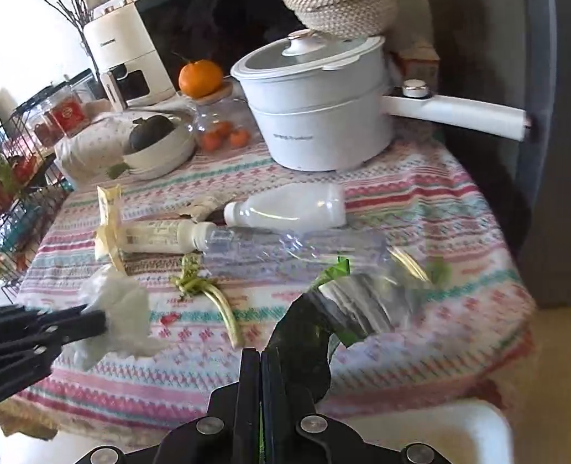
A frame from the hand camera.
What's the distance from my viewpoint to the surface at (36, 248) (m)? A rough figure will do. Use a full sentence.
Relative to the camera, the surface at (36, 248) sits at a depth of 0.72 m.
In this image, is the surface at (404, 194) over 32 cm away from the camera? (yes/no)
Yes.
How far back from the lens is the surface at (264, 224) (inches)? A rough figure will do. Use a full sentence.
The distance between the lens and the surface at (264, 224) is 17 in.
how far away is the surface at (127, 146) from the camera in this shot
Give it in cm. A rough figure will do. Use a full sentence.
Seen from the camera, the surface at (127, 146) lies at a depth of 66 cm.
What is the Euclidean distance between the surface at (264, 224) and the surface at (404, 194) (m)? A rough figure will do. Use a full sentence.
As the crow flies, the surface at (264, 224) to the surface at (404, 194) is 0.19 m.
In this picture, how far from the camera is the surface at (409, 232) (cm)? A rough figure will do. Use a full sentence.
Relative to the camera, the surface at (409, 232) sits at a depth of 39 cm.
